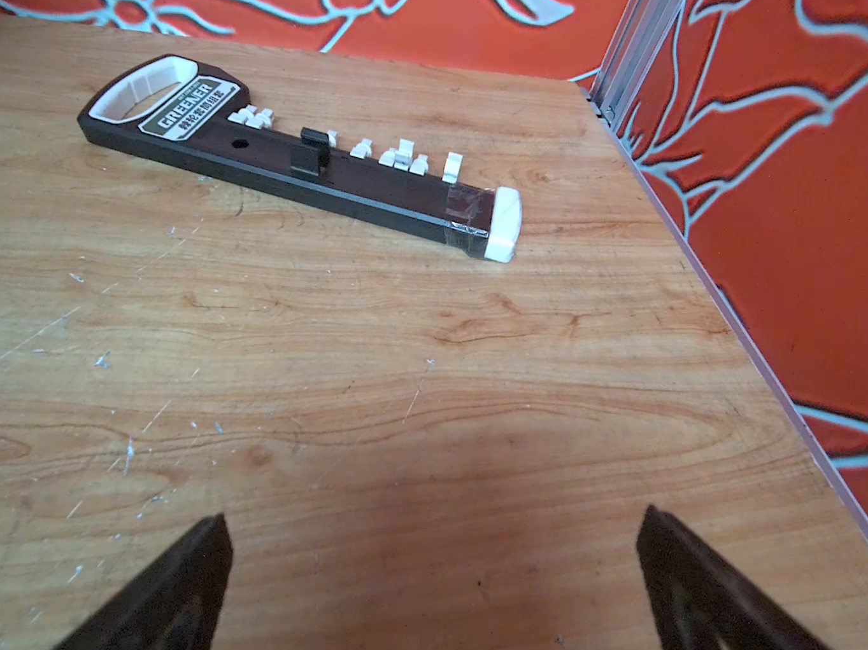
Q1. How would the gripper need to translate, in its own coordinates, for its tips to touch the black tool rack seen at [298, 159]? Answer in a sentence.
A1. From the current fingertip position, the black tool rack seen at [298, 159] is reached by moving 82 mm left, 41 mm up and 195 mm forward.

